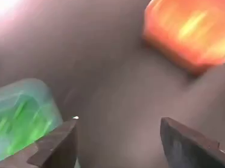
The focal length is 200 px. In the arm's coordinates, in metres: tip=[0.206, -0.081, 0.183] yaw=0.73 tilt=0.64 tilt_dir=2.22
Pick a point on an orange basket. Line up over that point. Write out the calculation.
Orange basket: pixel (200, 23)
Spot straight below the gripper: (102, 141)
Gap right in the image ≈ 0.160 m
Gap up in the image ≈ 0.187 m
Image right, in the arm's axes = (cos(yaw), sin(yaw)) = (cos(0.73), sin(0.73)) = (0.745, 0.667)
Image up, in the arm's axes = (-sin(yaw), cos(yaw)) = (-0.667, 0.745)
Move = gap right * image right + gap up * image up = 0.160 * (0.745, 0.667) + 0.187 * (-0.667, 0.745) = (-0.006, 0.246) m
New position = tip + move = (0.206, -0.081) + (-0.006, 0.246) = (0.200, 0.165) m
Distance to move = sqrt((-0.006)^2 + 0.246^2) = 0.246 m
Lined up to begin with (within 0.02 m)? 0.246 >= 0.02, so no
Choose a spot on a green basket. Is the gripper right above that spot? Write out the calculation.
Green basket: pixel (4, 123)
Spot straight below the gripper: (102, 141)
Gap right in the image ≈ -0.142 m
Gap up in the image ≈ 0.025 m
Image right, in the arm's axes = (cos(yaw), sin(yaw)) = (cos(0.73), sin(0.73)) = (0.745, 0.667)
Image up, in the arm's axes = (-sin(yaw), cos(yaw)) = (-0.667, 0.745)
Move = gap right * image right + gap up * image up = -0.142 * (0.745, 0.667) + 0.025 * (-0.667, 0.745) = (-0.122, -0.076) m
New position = tip + move = (0.206, -0.081) + (-0.122, -0.076) = (0.084, -0.157) m
Distance to move = sqrt((-0.122)^2 + (-0.076)^2) = 0.144 m
Lined up (within 0.02 m)? 0.144 >= 0.02, so no
